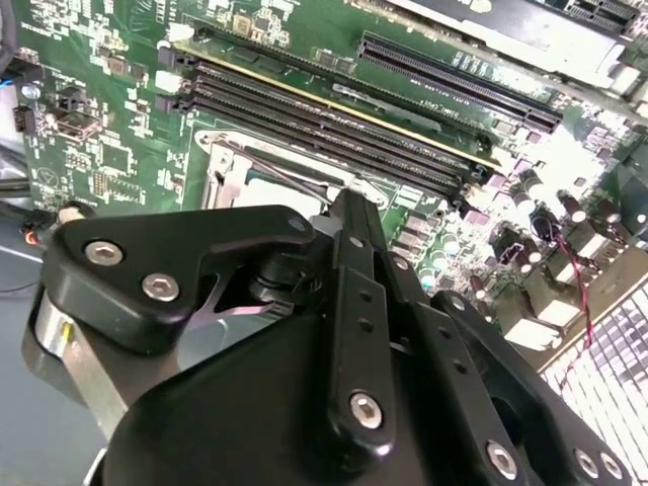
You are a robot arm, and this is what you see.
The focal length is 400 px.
Input: Say the depth of point (155, 239). In mm, please.
Output: ~81 millimetres
Input: Estimate how far from the lens point (556, 294) is. In mm, please.
Output: ~202 millimetres
Input: Identify the one closer to the camera: point (45, 217) or point (81, 42).
Output: point (81, 42)
Input: please estimate depth for point (403, 32)
In mm, please.
Output: ~162 millimetres
Input: What's the camera depth reading for point (302, 244)? In mm, please.
Output: ~107 millimetres
Input: Quick one: depth of point (137, 395)? In mm, please.
Output: ~64 millimetres
Input: Can you estimate how far point (403, 32) is from point (81, 42)? In mm, please.
Output: ~143 millimetres
